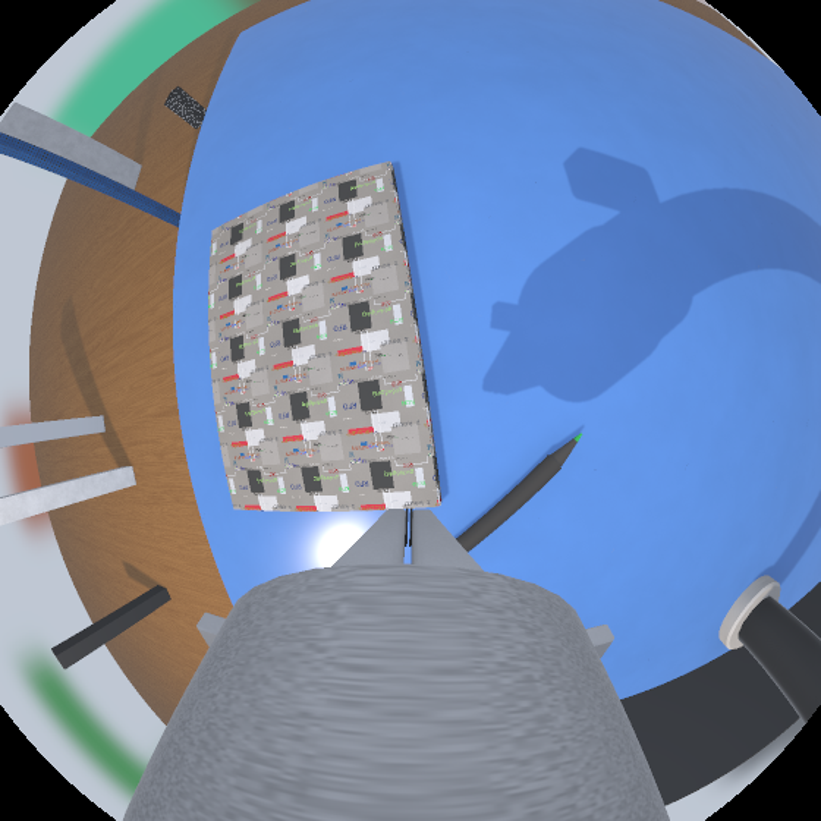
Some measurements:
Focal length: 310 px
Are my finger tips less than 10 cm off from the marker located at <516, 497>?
yep
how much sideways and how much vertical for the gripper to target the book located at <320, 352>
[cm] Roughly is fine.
left: 6 cm, up: 6 cm
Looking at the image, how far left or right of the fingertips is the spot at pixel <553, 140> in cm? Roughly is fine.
right: 11 cm
